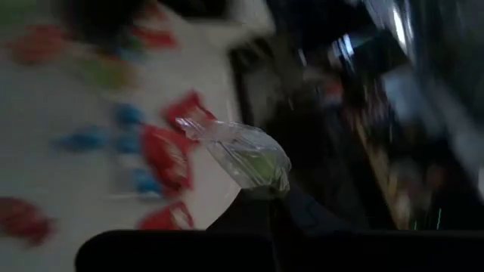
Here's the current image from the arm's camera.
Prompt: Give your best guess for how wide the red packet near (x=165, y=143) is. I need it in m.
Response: Approximately 0.052 m.

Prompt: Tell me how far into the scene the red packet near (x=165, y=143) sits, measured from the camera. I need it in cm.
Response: Approximately 29.6 cm.

